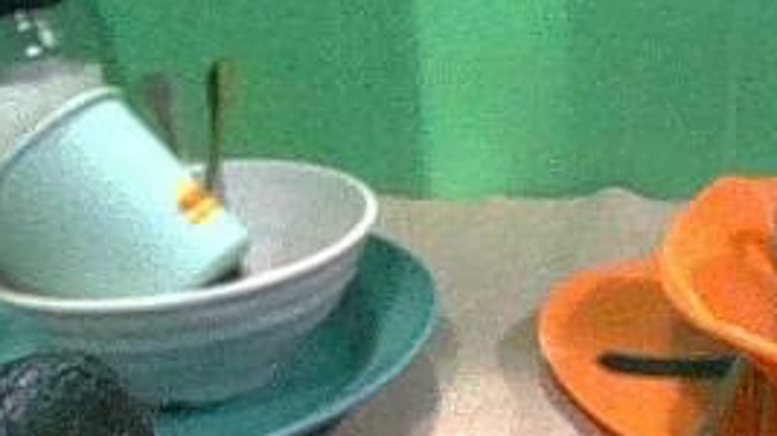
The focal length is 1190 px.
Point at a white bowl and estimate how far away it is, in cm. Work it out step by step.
Location: (199, 344)
Edges: (52, 346), (371, 227)
Apparent size = √((371 − 52)² + (346 − 227)²) = 340 px
Real size ≈ 11.8 cm
Distance = focal length × real size ÷ apparent size = 1190 × 11.8 ÷ 340 = 41.3 cm
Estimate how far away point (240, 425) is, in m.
0.424
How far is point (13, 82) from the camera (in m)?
0.570
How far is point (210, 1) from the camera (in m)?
0.620
